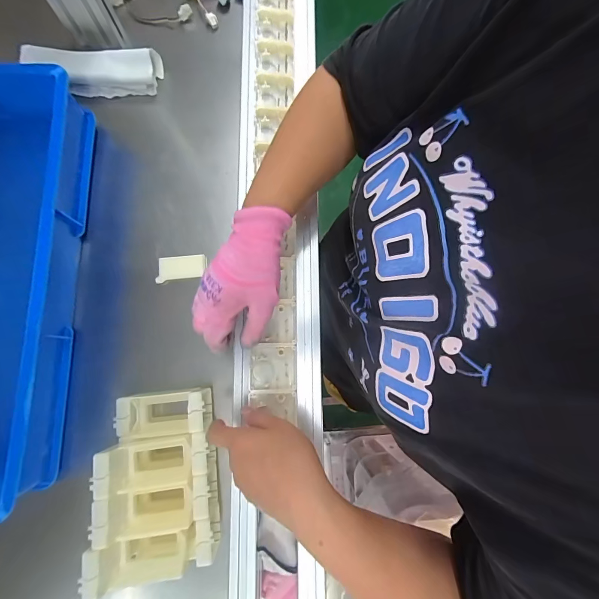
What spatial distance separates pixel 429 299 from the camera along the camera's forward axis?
0.21 metres

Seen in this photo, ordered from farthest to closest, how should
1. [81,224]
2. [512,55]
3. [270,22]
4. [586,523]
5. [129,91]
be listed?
[129,91] > [81,224] > [270,22] > [512,55] > [586,523]

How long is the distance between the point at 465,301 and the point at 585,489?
10.3 cm

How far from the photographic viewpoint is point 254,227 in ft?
0.93

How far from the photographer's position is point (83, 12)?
0.54 m

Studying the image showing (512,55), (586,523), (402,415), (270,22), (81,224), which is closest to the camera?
(586,523)

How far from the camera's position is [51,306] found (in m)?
0.48

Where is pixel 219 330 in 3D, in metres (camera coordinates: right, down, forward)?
(-0.075, 0.029, 0.300)

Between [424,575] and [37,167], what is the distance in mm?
729

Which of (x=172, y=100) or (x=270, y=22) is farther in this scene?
(x=172, y=100)

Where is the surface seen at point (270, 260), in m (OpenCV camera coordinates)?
(-0.027, -0.036, 0.289)

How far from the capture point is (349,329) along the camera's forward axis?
0.958ft

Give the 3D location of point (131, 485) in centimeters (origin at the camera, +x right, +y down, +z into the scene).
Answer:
(-20.3, 22.6, 38.3)

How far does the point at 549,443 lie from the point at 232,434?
0.739ft

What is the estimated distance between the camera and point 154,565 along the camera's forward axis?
386mm

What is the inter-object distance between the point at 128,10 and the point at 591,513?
2.966 feet

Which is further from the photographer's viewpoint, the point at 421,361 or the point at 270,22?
the point at 270,22

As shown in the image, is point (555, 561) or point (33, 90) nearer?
point (555, 561)

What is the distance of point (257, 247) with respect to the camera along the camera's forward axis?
28.3 centimetres

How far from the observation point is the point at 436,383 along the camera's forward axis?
20.2cm

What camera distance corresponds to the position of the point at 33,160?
0.52m

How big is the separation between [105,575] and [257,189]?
0.45 meters

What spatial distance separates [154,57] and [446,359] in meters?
0.68
